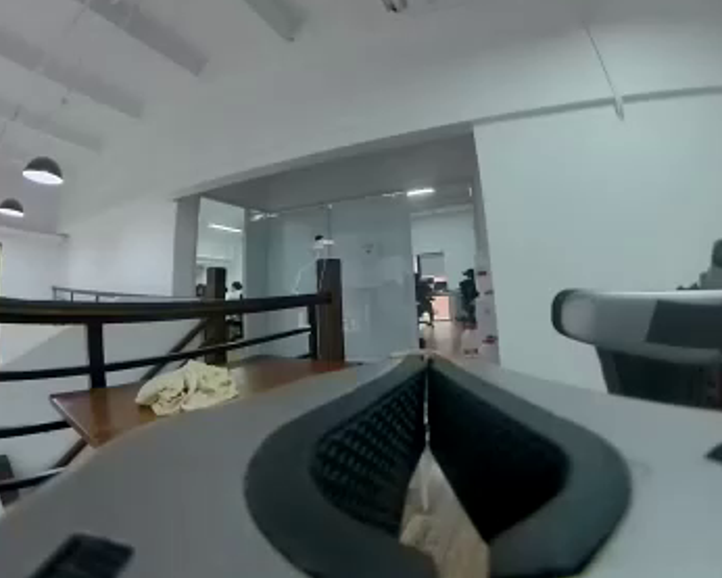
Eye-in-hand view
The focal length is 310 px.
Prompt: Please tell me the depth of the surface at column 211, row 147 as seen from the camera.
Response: 323.1 cm

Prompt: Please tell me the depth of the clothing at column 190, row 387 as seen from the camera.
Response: 95.5 cm

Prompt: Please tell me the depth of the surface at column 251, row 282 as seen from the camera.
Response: 542.9 cm

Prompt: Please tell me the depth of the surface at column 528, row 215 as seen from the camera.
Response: 189.8 cm

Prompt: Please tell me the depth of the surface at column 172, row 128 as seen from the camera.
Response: 365.2 cm

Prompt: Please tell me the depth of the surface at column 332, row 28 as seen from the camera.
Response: 247.7 cm

